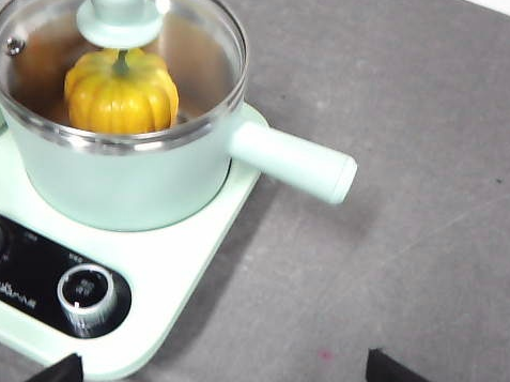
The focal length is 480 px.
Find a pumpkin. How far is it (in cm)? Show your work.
Position in the image: (120, 92)
Opposite edges: (63, 91), (178, 91)
Apparent size = 178 - 63 = 115 px
True size ≈ 8.0 cm
Depth = focal length * true size / apparent size = 480 * 8.0 / 115 = 33.4 cm
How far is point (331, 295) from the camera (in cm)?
39.0
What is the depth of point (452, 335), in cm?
38.2
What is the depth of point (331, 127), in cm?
48.4
